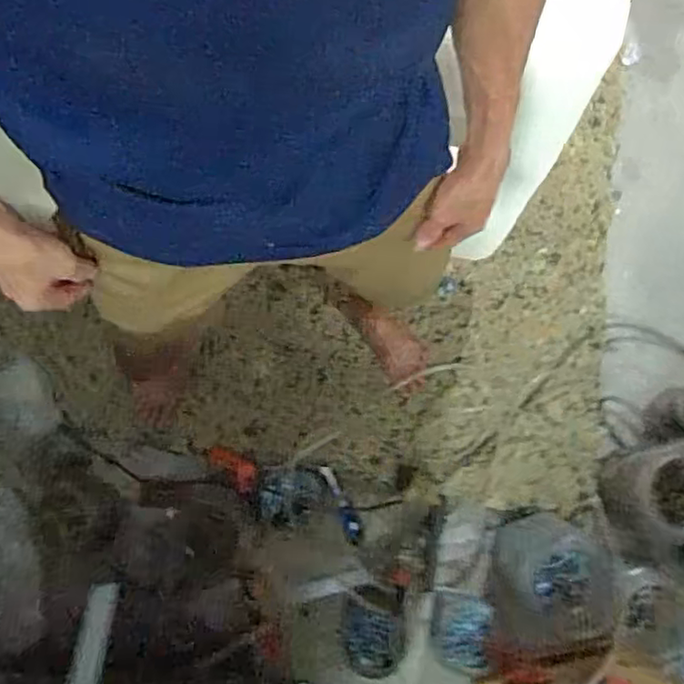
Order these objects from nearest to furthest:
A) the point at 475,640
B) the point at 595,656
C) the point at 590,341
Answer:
1. the point at 595,656
2. the point at 475,640
3. the point at 590,341

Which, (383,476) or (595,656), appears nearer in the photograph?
(595,656)

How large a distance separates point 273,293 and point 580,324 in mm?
671

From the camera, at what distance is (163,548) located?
1278 mm

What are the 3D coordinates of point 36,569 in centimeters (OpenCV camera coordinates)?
(-58.4, 43.2, 124.9)

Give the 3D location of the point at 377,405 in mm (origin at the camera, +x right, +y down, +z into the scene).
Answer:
(77, 129, 1339)

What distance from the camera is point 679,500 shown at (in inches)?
49.34

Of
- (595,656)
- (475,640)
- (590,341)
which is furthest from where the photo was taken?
(590,341)

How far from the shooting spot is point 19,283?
1.739 feet

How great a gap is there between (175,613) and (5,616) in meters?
0.305

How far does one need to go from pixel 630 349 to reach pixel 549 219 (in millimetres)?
336

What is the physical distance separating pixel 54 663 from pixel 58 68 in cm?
111.8

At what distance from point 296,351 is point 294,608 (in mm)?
501

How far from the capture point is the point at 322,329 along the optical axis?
1.372m

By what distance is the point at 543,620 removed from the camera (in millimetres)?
1196

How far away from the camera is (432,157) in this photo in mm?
504

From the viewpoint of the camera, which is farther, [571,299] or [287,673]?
[571,299]

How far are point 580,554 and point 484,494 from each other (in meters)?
0.200

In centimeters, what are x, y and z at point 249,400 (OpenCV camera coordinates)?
(-19.4, 12.0, 134.3)

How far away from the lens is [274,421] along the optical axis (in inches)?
52.37

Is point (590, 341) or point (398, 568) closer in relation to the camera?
point (398, 568)

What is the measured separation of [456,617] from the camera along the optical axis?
48.93 inches

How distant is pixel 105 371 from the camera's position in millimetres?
1376
